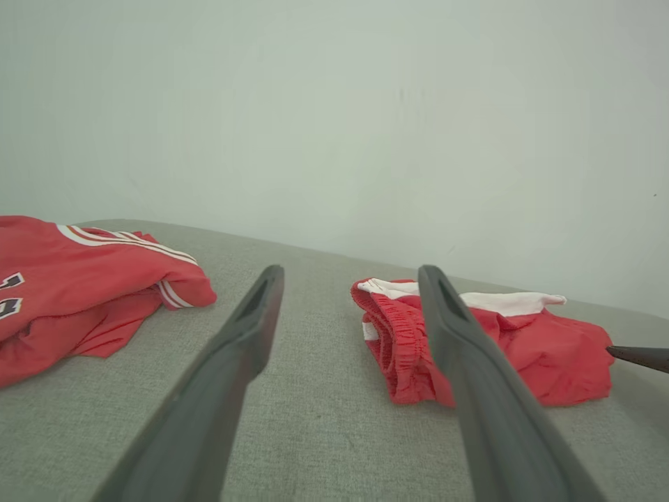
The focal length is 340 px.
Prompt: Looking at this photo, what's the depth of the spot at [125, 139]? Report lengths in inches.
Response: Roughly 20.4 inches.

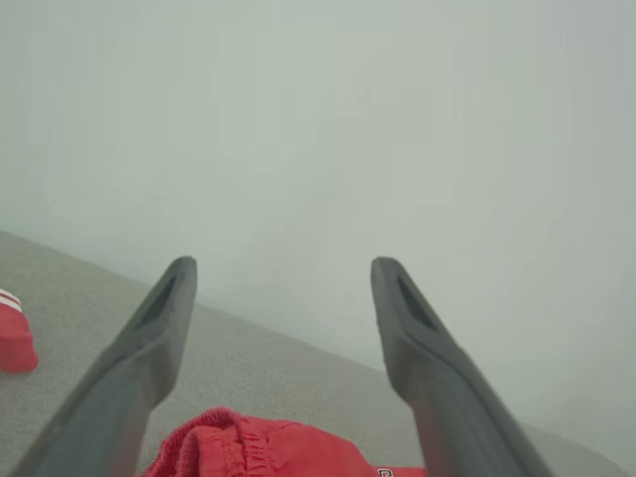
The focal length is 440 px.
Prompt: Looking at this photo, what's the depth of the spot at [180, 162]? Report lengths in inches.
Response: Roughly 20.9 inches.

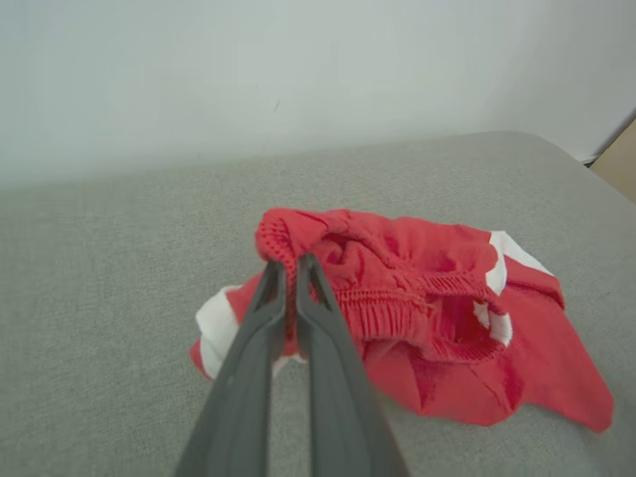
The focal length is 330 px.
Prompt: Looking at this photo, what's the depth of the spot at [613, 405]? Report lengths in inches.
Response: Roughly 10.1 inches.

